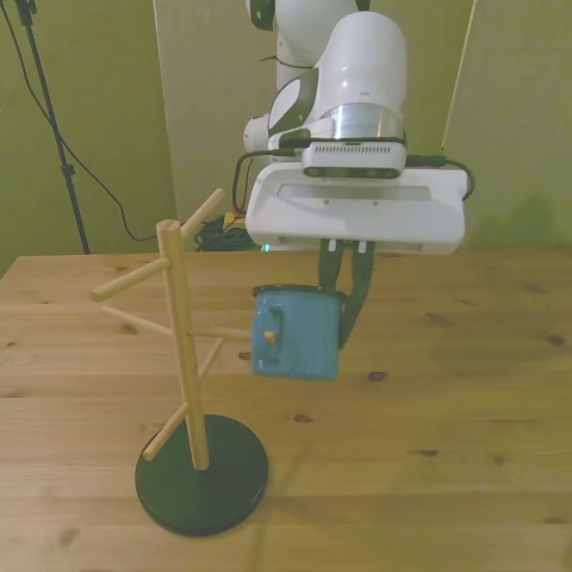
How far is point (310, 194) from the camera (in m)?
0.457
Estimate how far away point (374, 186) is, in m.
0.443
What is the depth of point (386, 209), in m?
0.431
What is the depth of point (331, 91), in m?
0.467
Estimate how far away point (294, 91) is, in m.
0.513
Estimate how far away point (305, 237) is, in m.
0.474
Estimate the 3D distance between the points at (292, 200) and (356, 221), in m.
0.065
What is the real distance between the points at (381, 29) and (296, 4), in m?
0.212
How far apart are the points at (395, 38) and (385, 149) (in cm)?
12.8
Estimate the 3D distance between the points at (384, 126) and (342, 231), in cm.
10.6
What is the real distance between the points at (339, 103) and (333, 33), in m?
0.102
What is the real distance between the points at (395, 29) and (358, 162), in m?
0.157
